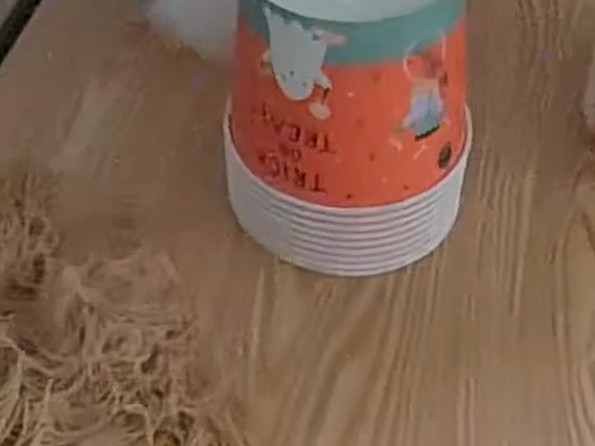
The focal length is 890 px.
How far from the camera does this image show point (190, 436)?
495 millimetres

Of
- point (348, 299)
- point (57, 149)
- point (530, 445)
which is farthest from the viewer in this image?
point (57, 149)

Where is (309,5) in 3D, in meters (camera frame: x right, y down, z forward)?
(0.007, -0.117, 0.472)

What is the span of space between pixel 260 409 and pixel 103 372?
0.303 feet

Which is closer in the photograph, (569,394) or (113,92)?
(569,394)

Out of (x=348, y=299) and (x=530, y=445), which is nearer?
(x=530, y=445)

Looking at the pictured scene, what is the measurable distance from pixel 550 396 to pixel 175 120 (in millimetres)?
340

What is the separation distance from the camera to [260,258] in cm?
60.4

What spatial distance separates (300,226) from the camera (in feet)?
1.91

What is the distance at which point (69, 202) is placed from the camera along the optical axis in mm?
625

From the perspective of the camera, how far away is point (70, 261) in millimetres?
559

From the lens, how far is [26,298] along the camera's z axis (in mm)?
529

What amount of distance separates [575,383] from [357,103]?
0.22 meters

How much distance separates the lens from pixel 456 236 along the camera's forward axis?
609 mm

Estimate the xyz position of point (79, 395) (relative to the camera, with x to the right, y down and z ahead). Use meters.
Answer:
(-0.116, 0.091, 0.486)

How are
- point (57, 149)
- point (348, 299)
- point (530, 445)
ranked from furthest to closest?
point (57, 149)
point (348, 299)
point (530, 445)

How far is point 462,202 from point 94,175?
0.27m

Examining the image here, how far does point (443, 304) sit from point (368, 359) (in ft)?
0.21

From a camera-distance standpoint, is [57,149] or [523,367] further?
[57,149]

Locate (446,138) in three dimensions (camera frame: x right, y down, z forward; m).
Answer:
(0.092, -0.052, 0.543)

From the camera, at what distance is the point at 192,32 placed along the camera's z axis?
69.8cm

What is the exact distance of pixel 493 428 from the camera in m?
0.52

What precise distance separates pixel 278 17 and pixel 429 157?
134mm
